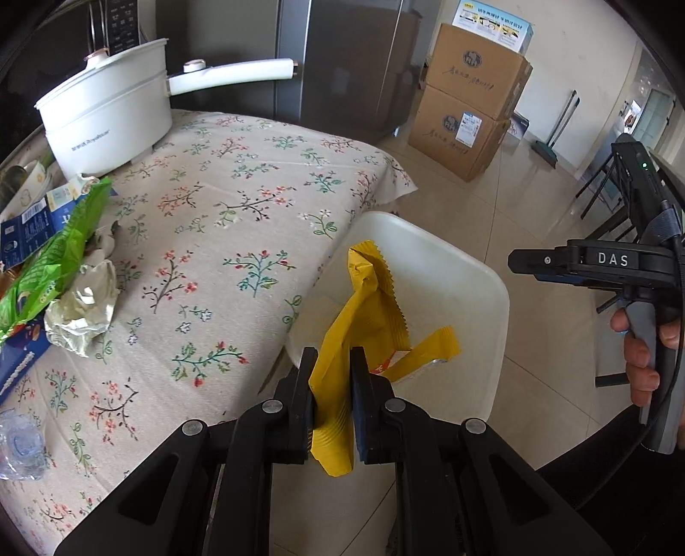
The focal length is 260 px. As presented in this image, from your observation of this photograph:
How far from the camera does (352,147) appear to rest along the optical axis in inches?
12.53

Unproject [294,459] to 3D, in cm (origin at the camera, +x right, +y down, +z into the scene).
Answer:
(-1.1, 4.9, 6.3)

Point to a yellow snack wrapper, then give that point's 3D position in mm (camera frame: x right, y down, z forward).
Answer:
(364,312), at (14, 11, 123)

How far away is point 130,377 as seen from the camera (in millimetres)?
137

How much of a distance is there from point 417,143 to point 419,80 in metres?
0.35

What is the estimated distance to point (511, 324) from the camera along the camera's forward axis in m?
0.60

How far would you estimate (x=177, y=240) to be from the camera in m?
0.20

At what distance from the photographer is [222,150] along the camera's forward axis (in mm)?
289

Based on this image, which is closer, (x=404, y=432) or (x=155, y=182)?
(x=404, y=432)

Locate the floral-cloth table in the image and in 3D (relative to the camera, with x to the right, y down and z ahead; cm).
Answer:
[240, 240], at (-8.0, -4.1, 21.1)

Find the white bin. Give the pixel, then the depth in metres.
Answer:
(475, 274), 0.314 metres

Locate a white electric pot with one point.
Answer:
(107, 116)

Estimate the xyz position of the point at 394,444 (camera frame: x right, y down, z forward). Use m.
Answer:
(0.017, 0.045, 0.065)

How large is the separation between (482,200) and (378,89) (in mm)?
597

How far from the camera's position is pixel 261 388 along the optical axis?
7.02 inches

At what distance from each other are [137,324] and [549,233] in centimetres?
141.7

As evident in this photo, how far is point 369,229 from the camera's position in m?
0.33

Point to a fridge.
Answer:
[343,56]

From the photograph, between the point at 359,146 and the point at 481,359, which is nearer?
the point at 481,359

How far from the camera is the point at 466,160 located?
896mm

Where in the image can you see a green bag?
[52, 261]

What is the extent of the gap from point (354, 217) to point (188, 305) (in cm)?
17.6

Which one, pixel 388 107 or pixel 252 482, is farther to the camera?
pixel 388 107
